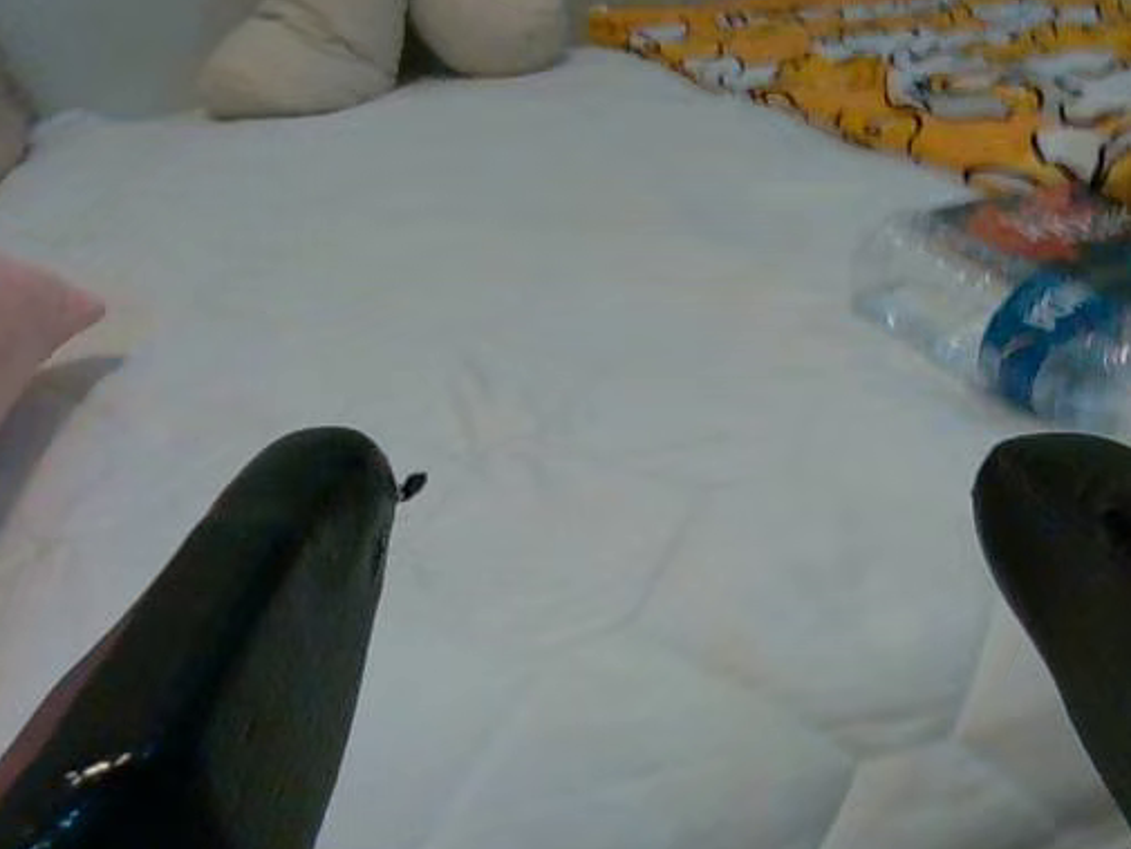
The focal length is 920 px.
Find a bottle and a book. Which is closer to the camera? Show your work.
Bottle: at (1031, 332), depth: about 42.4 cm
Book: at (1129, 254), depth: about 54.5 cm
Comparison: 42.4 < 54.5
Closer to the camera: bottle
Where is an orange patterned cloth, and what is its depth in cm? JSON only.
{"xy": [1011, 79], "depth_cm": 90.0}
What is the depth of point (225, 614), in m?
0.07
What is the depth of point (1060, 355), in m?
0.42
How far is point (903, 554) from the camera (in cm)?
36.7
